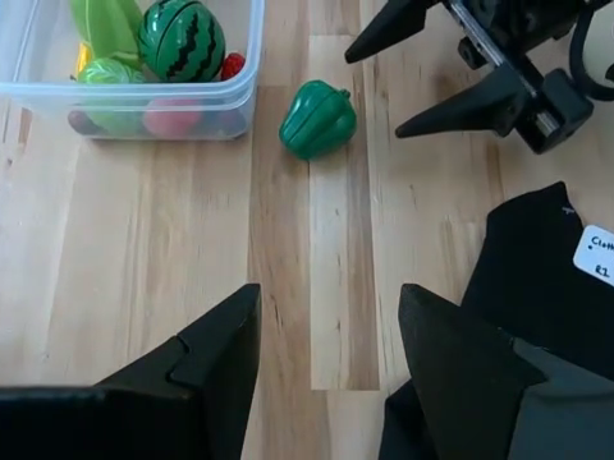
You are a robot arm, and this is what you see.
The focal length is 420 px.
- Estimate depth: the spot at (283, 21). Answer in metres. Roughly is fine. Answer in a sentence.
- The camera is 0.35 m from the spot at (283, 21).
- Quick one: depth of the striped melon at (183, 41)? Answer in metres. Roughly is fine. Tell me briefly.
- 0.28 m from the camera.
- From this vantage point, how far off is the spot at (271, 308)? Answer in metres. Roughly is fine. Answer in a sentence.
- I'd estimate 0.28 m.
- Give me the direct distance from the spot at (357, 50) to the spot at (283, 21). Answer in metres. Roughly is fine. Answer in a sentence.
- My estimate is 0.10 m.
